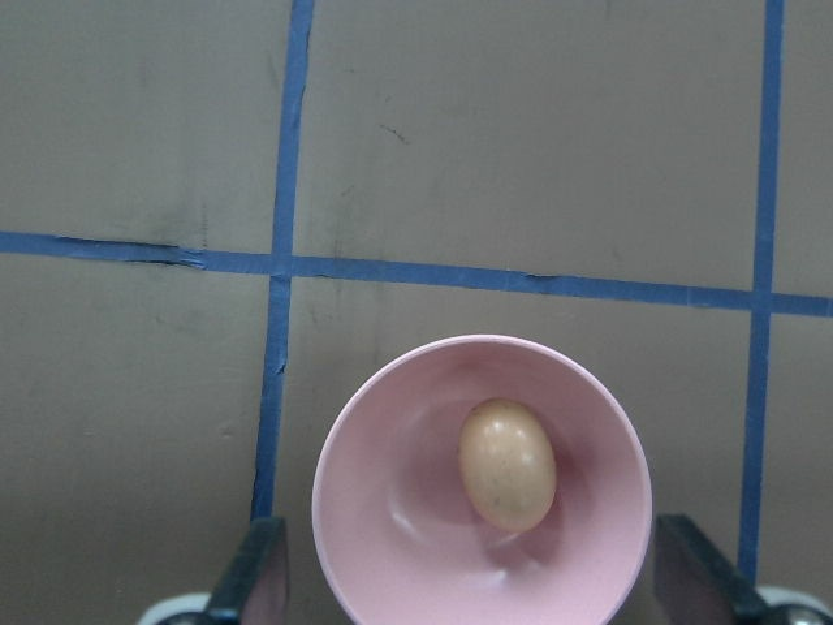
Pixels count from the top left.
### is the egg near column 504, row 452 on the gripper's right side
Yep

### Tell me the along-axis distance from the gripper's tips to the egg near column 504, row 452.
3.9 inches

